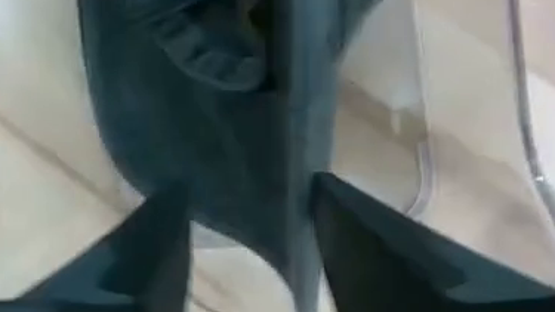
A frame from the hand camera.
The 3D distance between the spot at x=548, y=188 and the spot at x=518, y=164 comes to 0.015 meters.
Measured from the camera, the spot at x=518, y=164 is 0.218 meters away.
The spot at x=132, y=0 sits 0.189 meters from the camera.
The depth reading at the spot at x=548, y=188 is 0.218 meters.
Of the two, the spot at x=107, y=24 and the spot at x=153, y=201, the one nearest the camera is the spot at x=153, y=201.
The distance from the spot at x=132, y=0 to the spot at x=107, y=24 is 0.032 meters.
